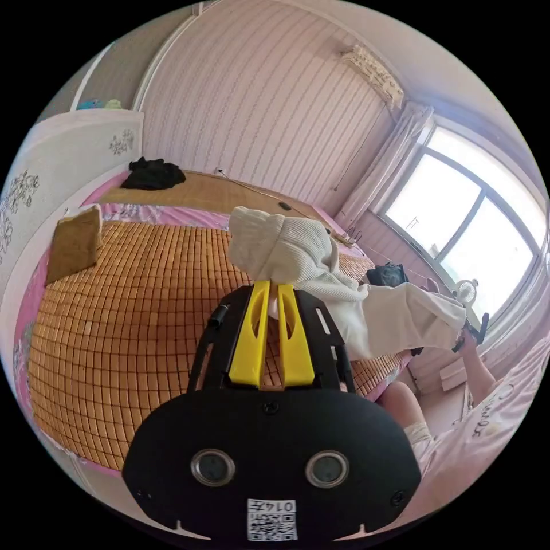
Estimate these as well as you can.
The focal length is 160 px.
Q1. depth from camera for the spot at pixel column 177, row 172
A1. 104.1 centimetres

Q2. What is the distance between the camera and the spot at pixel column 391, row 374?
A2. 55.1 centimetres

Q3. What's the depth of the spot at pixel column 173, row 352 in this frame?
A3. 31.5 centimetres

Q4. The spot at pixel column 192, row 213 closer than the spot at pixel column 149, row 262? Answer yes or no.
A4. no

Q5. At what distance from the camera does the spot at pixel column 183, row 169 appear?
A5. 128.4 centimetres

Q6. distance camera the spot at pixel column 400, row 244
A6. 165.5 centimetres

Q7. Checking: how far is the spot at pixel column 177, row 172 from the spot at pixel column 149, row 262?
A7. 113.3 centimetres

